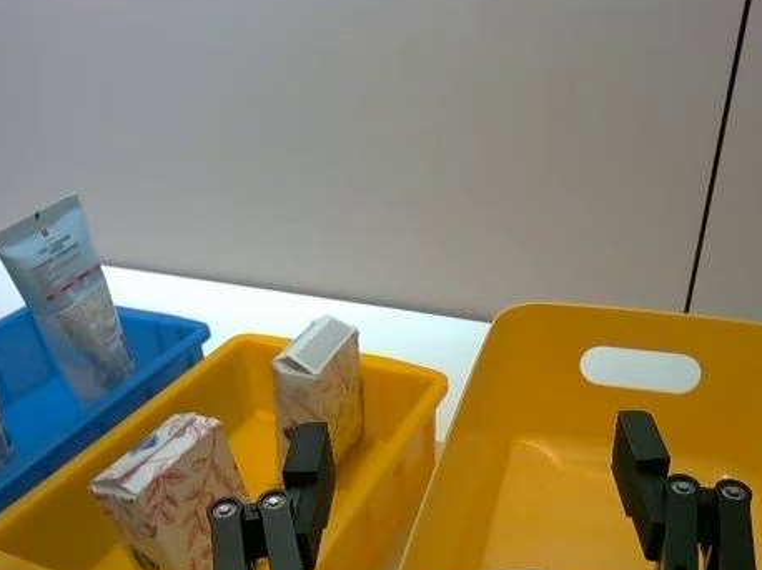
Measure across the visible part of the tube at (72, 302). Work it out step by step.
Actual span ~ 5.4 cm
Opposite edges: (36, 321), (107, 285)
Span in pixels = sqrt((107 - 36)**2 + (321 - 285)**2) = 80 px
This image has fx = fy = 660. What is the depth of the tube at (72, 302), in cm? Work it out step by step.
Depth = focal length * actual span / span in pixels = 660 * 5.4 / 80 = 44.6 cm
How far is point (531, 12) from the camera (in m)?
0.51
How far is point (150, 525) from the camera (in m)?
0.32
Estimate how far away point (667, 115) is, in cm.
51.7
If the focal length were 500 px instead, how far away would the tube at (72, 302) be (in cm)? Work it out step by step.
Depth = focal length * actual span / span in pixels = 500 * 5.4 / 80 = 33.8 cm
